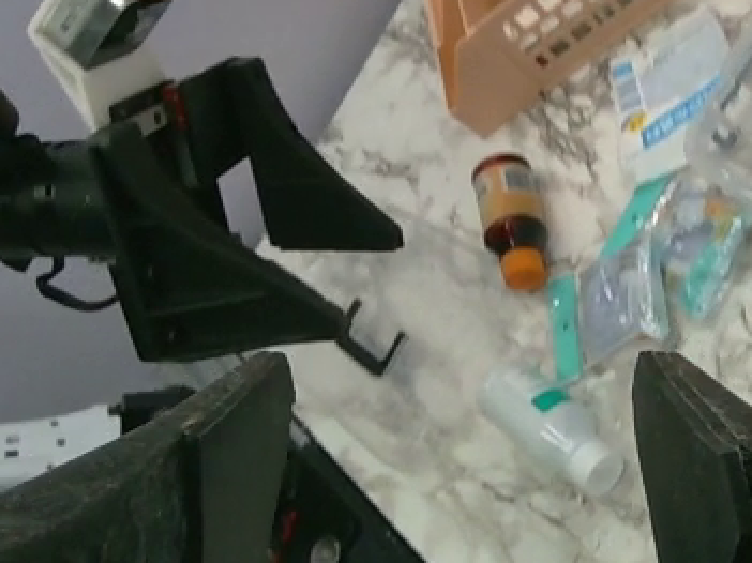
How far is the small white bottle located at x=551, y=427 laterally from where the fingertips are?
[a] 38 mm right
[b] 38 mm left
[a]
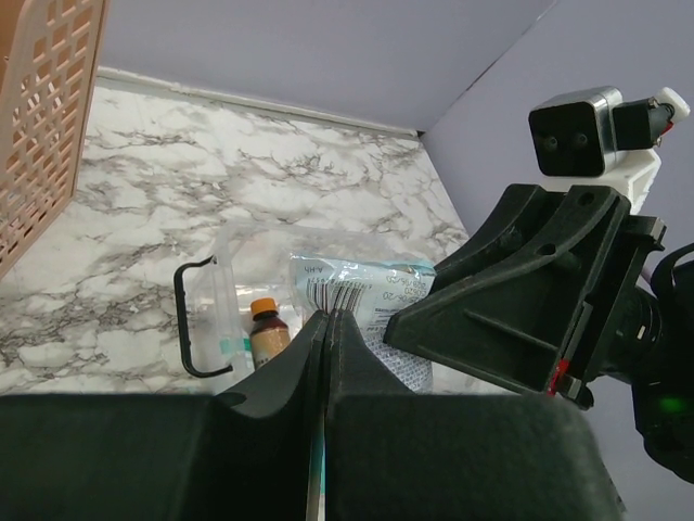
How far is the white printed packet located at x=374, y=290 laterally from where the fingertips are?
16 mm right
